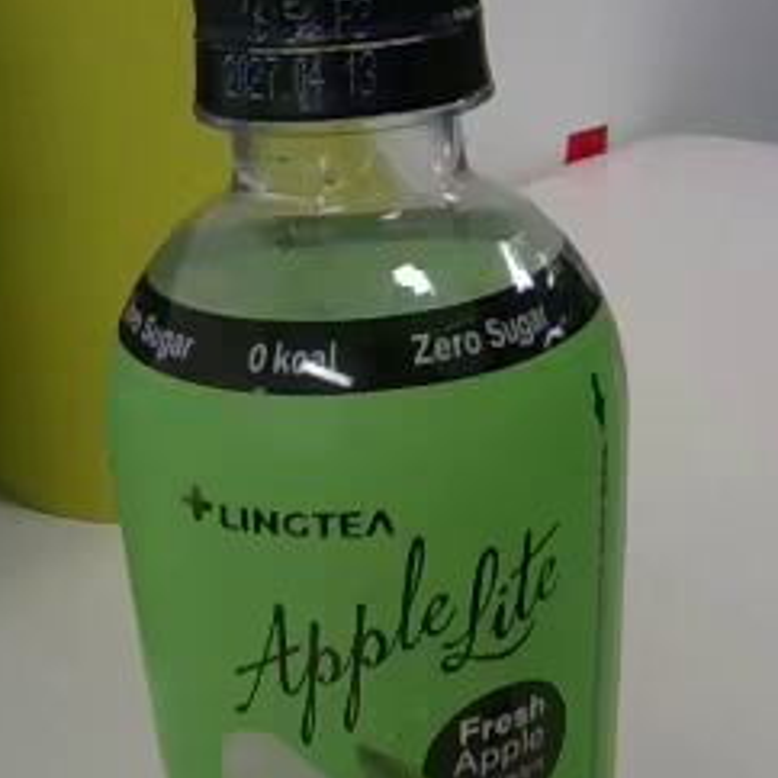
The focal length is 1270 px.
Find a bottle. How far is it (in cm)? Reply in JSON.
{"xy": [371, 458], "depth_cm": 12.6}
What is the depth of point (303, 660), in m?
0.138
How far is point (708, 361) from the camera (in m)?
0.519
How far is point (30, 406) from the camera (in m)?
0.423
